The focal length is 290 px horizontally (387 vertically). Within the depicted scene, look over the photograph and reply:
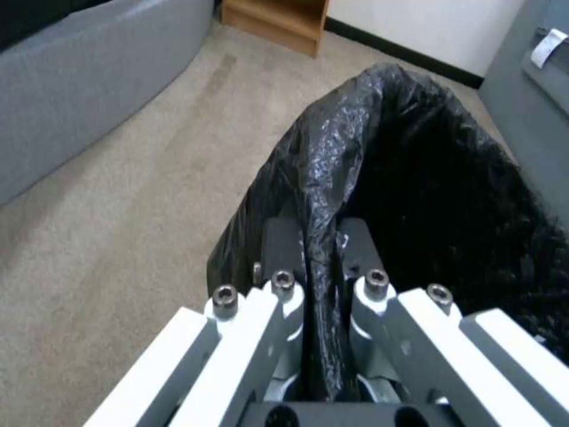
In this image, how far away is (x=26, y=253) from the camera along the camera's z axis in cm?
44.2

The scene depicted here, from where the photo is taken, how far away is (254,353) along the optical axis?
6.9cm

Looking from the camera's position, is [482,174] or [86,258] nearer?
[482,174]

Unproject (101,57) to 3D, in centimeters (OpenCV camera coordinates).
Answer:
(-36.1, -22.8, 56.1)

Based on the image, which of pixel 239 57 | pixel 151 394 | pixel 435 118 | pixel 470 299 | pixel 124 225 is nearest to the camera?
pixel 151 394

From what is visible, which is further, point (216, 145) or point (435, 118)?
point (216, 145)

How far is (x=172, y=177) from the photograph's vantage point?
2.000ft

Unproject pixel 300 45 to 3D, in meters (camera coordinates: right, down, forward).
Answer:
(0.060, -0.500, 1.153)

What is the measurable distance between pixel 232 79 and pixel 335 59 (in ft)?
1.669

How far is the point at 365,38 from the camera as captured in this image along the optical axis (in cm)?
139.1

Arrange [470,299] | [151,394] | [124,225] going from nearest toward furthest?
[151,394] < [470,299] < [124,225]

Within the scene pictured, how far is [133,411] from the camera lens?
5.8cm

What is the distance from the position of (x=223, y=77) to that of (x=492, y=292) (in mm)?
839

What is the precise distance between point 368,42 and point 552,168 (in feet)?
2.739

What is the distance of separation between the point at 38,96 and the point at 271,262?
0.567m

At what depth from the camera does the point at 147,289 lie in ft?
1.500

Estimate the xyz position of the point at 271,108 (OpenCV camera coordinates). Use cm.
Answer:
(-4.1, -23.5, 86.5)

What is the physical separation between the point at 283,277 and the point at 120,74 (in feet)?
2.223

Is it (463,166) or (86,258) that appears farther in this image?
(86,258)

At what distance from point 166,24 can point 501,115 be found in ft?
4.259

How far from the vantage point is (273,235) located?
0.361 feet

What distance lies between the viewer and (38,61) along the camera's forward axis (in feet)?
1.487

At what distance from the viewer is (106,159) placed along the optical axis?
591 millimetres
